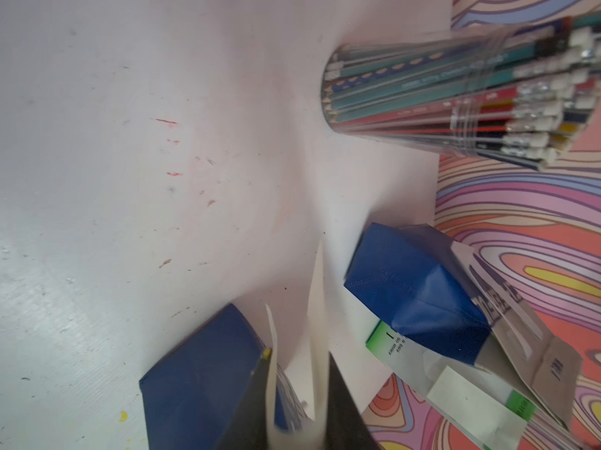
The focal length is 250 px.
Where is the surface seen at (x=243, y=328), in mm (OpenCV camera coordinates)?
(-60, 101, 263)

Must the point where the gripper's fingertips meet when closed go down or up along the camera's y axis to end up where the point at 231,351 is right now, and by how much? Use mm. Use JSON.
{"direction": "down", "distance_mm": 65}

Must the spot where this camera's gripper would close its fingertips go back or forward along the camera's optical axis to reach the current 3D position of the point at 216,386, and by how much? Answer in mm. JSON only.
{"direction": "forward", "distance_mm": 122}

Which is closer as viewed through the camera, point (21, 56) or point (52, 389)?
point (21, 56)

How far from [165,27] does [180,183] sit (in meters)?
0.101

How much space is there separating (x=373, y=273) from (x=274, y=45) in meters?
0.297

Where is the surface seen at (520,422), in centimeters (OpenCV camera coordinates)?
(37.7, 31.8, 44.6)

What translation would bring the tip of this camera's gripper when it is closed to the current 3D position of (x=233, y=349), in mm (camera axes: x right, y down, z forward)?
(-63, 64, 148)

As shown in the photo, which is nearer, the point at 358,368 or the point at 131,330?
the point at 131,330

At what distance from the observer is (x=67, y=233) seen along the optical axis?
170 millimetres

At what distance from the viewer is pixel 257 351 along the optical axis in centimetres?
24.4

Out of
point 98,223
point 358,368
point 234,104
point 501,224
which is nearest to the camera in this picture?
point 98,223

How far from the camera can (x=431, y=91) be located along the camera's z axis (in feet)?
0.602

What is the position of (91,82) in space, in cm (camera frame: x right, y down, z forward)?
(-13.0, -8.3, 15.1)

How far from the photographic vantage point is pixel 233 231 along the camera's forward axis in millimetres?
256

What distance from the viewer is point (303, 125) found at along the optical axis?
264mm

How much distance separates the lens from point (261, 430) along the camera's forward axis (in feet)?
0.210

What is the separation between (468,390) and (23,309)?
2.040ft

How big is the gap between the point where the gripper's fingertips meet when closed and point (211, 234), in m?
0.172

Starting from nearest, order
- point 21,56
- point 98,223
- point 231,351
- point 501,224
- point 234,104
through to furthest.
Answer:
point 21,56
point 98,223
point 234,104
point 231,351
point 501,224

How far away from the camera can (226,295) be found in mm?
279

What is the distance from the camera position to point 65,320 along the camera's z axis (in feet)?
0.618

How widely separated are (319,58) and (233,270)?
0.729 ft

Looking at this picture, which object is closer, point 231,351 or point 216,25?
point 216,25

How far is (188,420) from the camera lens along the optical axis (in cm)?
20.1

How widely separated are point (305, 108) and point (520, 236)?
48.8 cm

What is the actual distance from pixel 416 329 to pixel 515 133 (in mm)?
256
